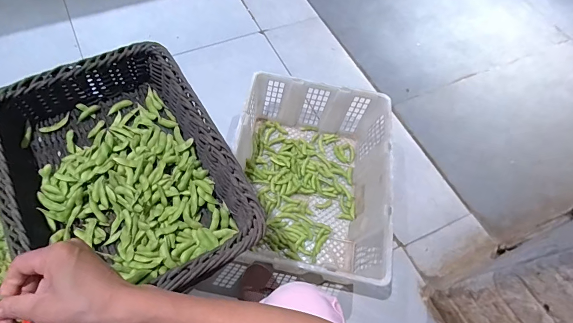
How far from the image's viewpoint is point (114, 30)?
1118mm

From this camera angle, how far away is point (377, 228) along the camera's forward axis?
78.3 cm

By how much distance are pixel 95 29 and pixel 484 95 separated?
4.219ft

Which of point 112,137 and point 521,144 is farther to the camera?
point 521,144

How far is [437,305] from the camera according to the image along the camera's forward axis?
0.844m

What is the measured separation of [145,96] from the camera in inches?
24.11

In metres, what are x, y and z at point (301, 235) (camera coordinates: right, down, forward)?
(0.031, 0.183, 0.867)

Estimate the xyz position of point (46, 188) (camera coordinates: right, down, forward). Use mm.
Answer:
(-358, 40, 480)

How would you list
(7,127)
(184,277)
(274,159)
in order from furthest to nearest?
(274,159), (7,127), (184,277)

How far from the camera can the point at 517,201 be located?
3.422 ft

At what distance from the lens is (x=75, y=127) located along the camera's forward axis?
55.6cm

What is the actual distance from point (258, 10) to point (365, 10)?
39.1cm

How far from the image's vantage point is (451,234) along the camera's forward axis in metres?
0.952

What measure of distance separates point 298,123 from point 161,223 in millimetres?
609

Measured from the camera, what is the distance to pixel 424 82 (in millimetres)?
1199

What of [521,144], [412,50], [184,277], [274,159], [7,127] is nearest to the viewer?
[184,277]

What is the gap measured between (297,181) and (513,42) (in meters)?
0.980

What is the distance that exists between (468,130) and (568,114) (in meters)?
0.351

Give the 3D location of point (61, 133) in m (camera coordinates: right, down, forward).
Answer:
(-0.378, -0.047, 0.546)

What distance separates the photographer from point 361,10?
1.327m

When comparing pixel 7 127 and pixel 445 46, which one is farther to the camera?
pixel 445 46

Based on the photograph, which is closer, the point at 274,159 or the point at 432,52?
the point at 274,159

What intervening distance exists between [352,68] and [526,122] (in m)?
0.546
